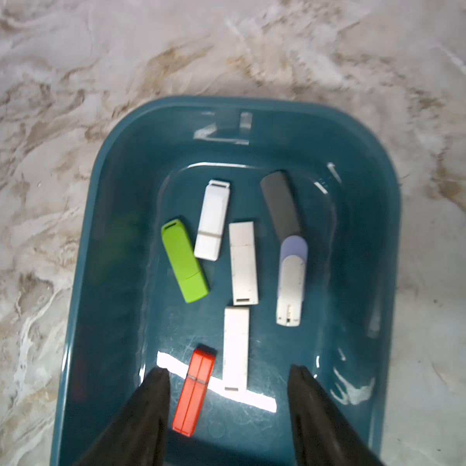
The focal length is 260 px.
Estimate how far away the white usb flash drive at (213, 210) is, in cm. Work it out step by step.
Actual size ≈ 5.6 cm
Opposite edges: (205, 259), (219, 181)
Apparent size = √((219 − 205)² + (259 − 181)²) = 79 px
Depth = focal length × actual size ÷ apparent size = 260 × 5.6 ÷ 79 = 18.4 cm
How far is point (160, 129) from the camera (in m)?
0.161
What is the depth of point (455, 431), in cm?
17.4
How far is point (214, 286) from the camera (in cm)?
19.8
